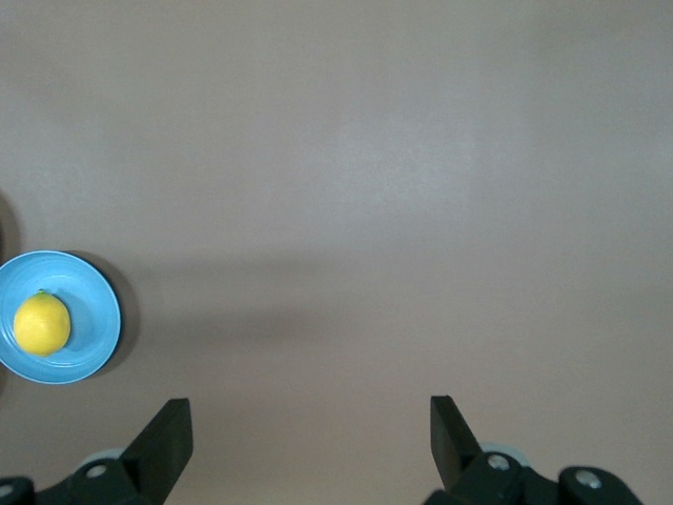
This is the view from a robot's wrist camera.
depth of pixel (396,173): 58.9 cm.
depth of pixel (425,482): 64.0 cm.
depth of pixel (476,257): 60.4 cm.
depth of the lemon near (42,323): 54.7 cm.
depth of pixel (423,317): 61.2 cm.
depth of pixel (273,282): 60.4 cm.
